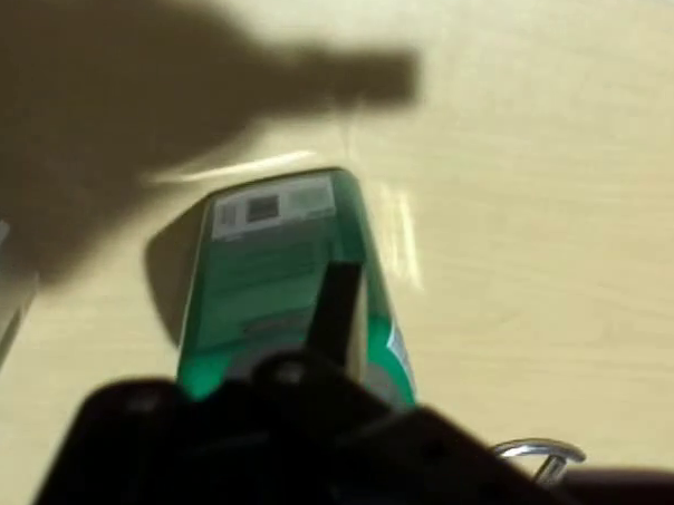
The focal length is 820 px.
The distance from the camera to pixel column 240, row 165 is 441 mm.
The distance between the camera and the large bottle near column 269, row 252 comes out to 368 mm.
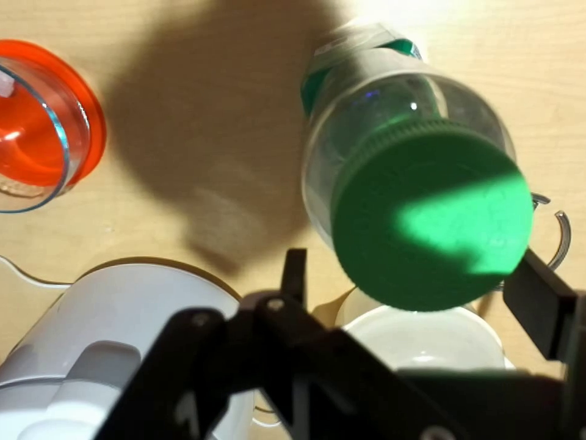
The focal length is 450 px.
The distance from the camera to the green cap near column 433, row 227 is 125 mm.
The distance between the camera and pixel column 115, row 307 comes out to 473 mm.
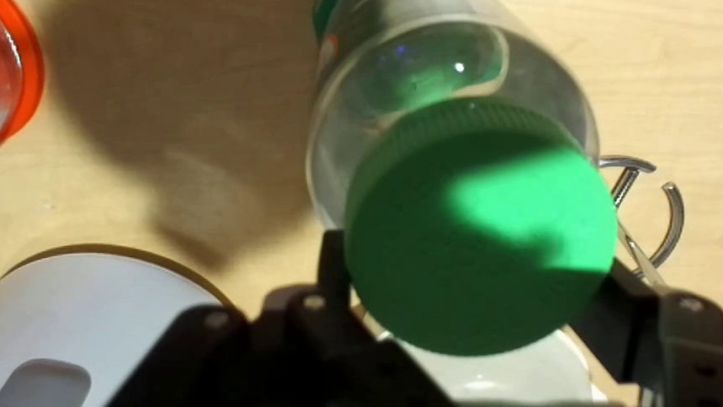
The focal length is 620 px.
The distance from the camera to pixel column 178, row 353 is 105 mm.
The distance between the camera and the green cap near column 483, row 238 comes out to 129 mm.
